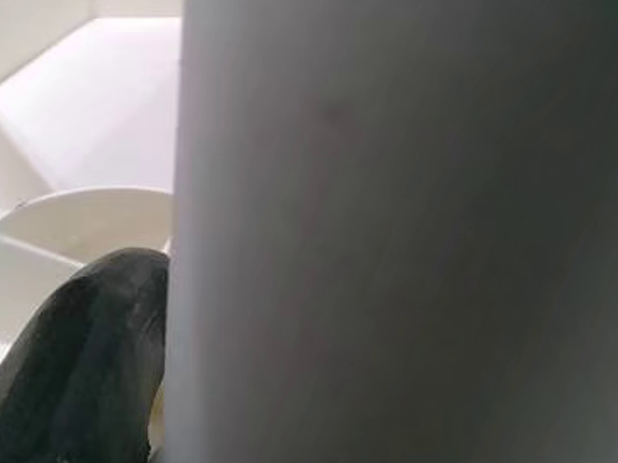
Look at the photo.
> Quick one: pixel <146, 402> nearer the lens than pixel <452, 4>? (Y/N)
N.
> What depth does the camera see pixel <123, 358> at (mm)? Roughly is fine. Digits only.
67
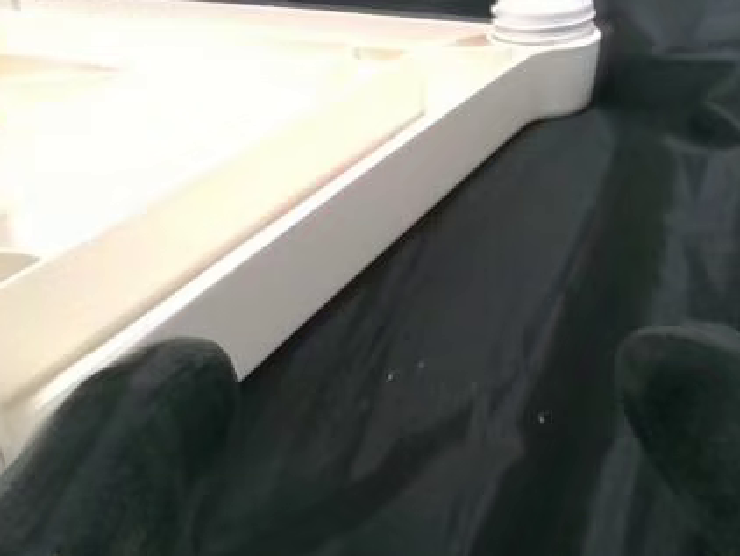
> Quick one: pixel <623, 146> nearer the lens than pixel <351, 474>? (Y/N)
N.
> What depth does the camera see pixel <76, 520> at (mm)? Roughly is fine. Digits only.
60
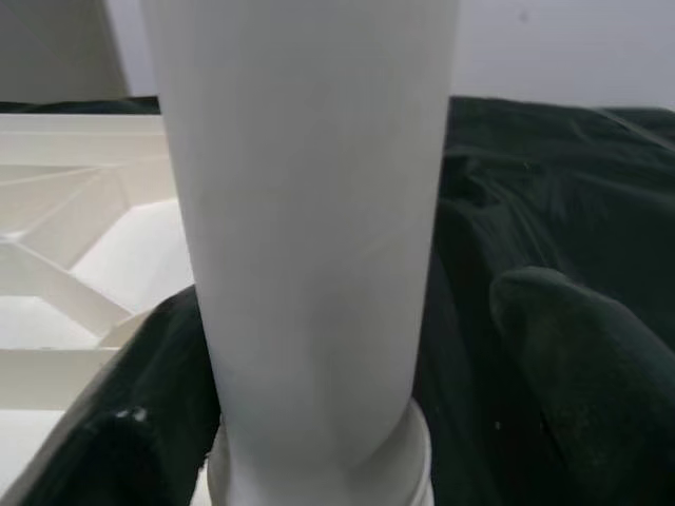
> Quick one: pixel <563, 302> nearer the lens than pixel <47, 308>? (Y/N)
Y.
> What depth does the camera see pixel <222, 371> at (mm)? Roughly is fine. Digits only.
66
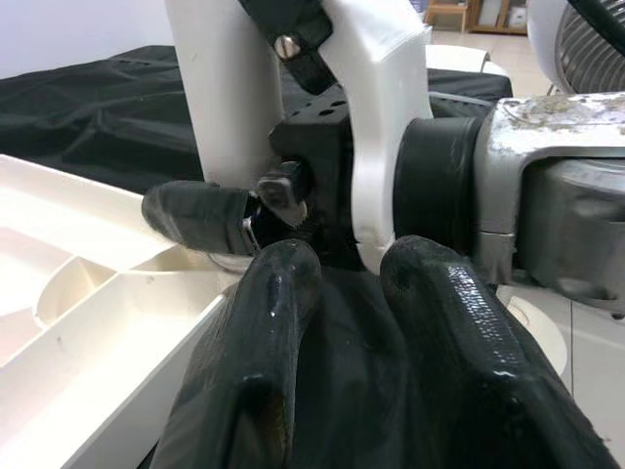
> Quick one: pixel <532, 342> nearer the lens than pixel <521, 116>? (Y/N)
Y.
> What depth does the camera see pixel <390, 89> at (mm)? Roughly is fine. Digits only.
105
